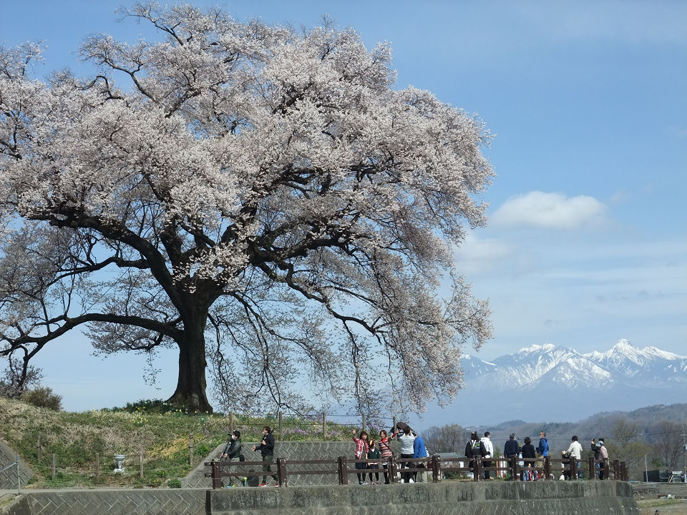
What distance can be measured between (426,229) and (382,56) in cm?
920

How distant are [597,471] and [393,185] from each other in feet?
47.1

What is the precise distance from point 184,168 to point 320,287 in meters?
8.20

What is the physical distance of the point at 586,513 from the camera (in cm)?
3175

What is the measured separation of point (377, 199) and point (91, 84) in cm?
1542

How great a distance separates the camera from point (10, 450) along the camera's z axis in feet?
95.5

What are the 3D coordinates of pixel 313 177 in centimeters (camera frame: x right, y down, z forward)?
(-133, -351, 3753)

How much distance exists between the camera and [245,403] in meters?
41.4

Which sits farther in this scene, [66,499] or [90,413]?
[90,413]

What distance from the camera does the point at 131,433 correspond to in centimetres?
3195

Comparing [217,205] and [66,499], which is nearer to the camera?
[66,499]

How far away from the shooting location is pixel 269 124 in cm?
3678

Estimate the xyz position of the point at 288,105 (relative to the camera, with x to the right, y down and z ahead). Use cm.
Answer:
(-249, -692, 3916)

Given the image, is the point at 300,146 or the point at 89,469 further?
the point at 300,146

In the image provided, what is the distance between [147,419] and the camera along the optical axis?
33.8m

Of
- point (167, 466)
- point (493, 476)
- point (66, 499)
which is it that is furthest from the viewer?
point (493, 476)

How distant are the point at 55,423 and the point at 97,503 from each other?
30.7 ft

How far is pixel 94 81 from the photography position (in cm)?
4088

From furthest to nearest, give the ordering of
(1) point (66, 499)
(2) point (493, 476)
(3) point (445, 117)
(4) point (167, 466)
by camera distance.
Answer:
(3) point (445, 117)
(2) point (493, 476)
(4) point (167, 466)
(1) point (66, 499)

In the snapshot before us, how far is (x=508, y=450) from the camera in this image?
1260 inches

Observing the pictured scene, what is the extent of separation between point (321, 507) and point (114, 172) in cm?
1749

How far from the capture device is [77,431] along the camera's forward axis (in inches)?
1256

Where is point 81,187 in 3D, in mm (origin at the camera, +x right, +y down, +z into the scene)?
(-10735, -2856, 35219)
